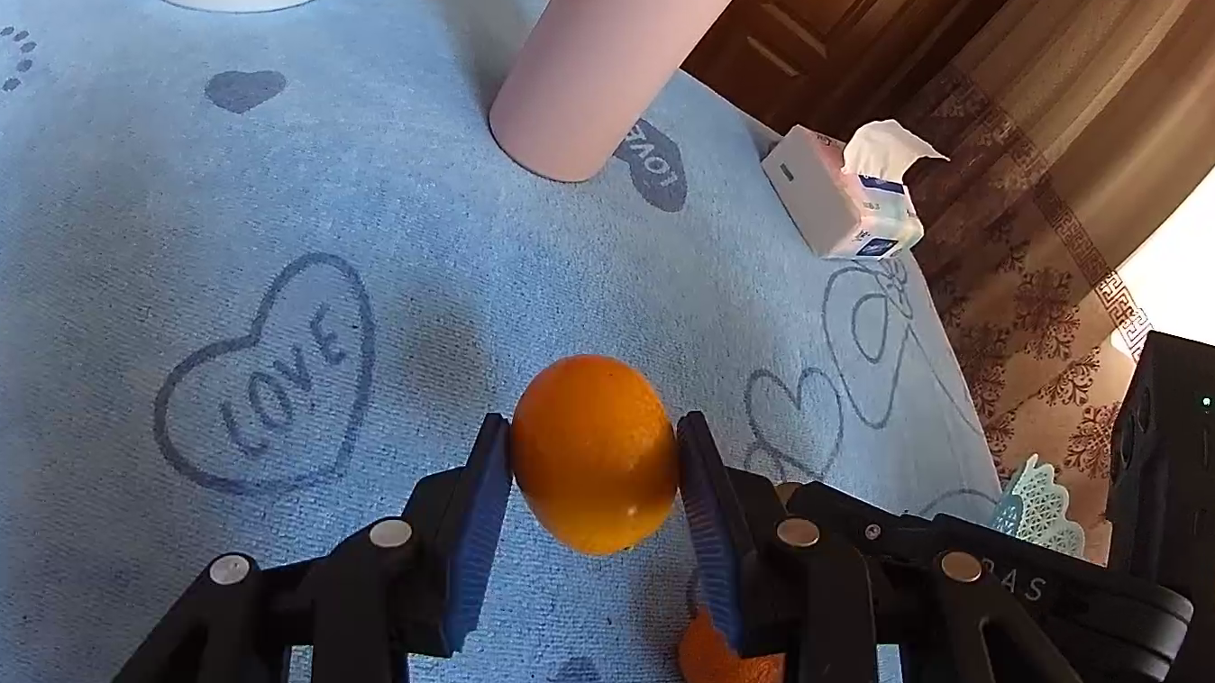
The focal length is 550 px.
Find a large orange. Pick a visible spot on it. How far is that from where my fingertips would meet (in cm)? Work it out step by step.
Where the fingertips would meet: pixel (593, 429), depth ≈ 13.1 cm
Large orange: pixel (591, 441), depth ≈ 10.5 cm
Ahead = object depth − fingertip depth = 10.5 − 13.1 = -2.6 cm
Right of the fingertips ≈ 0.0 cm
Down from the fingertips ≈ -0.4 cm
Distance = √(ahead² + right² + down²) = √((-2.6)² + 0.0² + (-0.4)²) = 2.6 cm
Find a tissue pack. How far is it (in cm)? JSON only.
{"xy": [842, 209], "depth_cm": 34.6}
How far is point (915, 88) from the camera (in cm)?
108.0
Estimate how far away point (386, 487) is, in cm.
13.8
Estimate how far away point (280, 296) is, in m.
0.150
